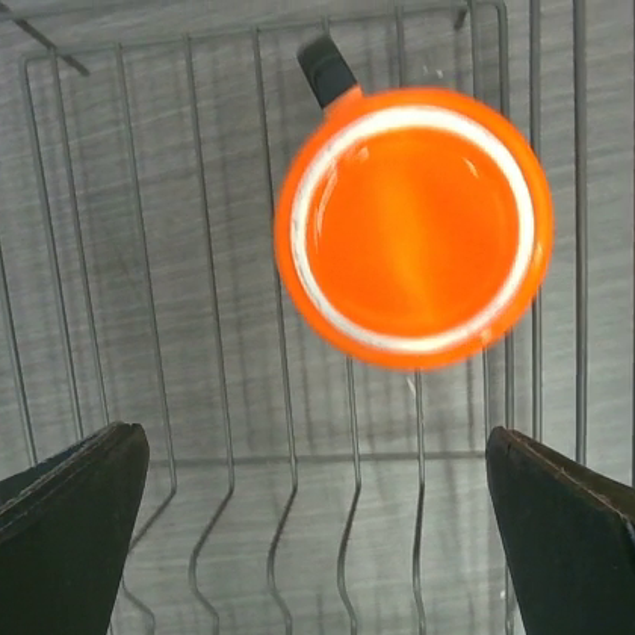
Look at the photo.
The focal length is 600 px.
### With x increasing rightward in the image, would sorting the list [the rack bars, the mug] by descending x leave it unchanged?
no

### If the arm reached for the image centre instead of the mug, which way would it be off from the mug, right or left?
left

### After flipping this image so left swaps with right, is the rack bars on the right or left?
right

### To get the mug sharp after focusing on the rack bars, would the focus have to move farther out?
no

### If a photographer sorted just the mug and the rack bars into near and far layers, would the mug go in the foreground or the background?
the foreground

